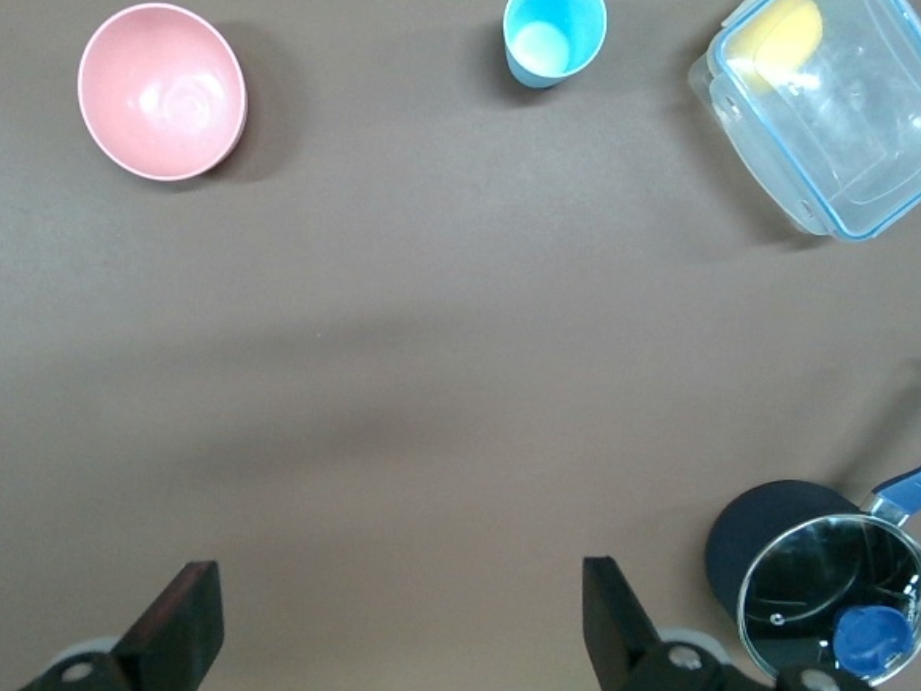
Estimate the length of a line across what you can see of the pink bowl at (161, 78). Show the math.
Physical size: about 13.5 cm
Edges: (161, 3), (161, 180)
Size in pixels = 180 - 3 = 177 px
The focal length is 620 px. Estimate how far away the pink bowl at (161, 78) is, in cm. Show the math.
Distance from the camera = focal length * physical size / size in pixels = 620 * 13.5 / 177 = 47.3 cm
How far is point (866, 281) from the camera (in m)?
0.557
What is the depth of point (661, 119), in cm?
53.5
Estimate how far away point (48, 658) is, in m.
0.638
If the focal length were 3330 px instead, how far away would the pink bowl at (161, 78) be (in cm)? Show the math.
Distance from the camera = focal length * physical size / size in pixels = 3330 * 13.5 / 177 = 254.0 cm
